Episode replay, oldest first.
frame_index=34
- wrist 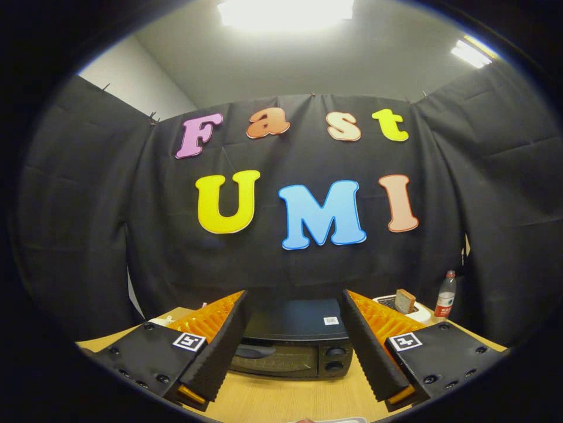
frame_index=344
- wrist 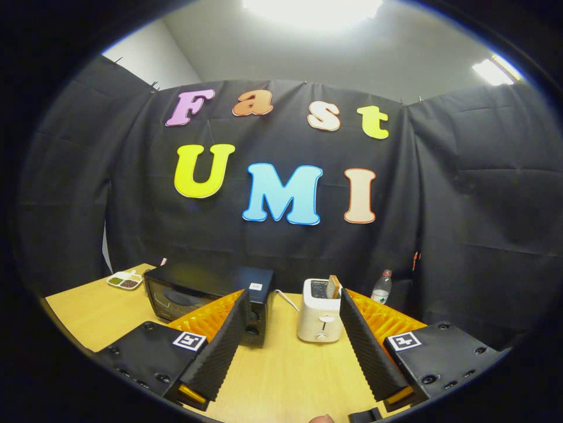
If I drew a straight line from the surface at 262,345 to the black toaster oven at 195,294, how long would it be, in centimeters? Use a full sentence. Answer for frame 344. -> A straight line from the surface at 262,345 to the black toaster oven at 195,294 would be 23.7 centimetres long.
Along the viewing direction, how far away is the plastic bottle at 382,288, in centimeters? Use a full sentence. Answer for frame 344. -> The estimated depth of the plastic bottle at 382,288 from the camera is 50.0 centimetres.
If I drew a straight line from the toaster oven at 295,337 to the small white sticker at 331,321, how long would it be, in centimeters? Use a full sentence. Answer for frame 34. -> The estimated distance from the small white sticker at 331,321 to the toaster oven at 295,337 is 9.7 centimetres.
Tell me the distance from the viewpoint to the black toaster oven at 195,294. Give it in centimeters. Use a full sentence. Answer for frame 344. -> Seen from the camera, the black toaster oven at 195,294 lies at a depth of 36.3 centimetres.
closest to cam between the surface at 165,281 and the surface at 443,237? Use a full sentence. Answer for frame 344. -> Of the two, the surface at 165,281 and the surface at 443,237, the one nearest the camera is the surface at 165,281.
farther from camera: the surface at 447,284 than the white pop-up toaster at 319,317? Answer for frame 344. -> yes
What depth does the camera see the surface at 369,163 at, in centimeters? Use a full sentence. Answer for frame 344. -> Judging by eye, the surface at 369,163 is 84.6 centimetres from the camera.
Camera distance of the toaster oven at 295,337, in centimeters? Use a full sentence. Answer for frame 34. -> In camera coordinates, the toaster oven at 295,337 has a depth of 26.9 centimetres.
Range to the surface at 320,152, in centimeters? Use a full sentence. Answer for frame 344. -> From the lens, the surface at 320,152 is about 85.4 centimetres away.
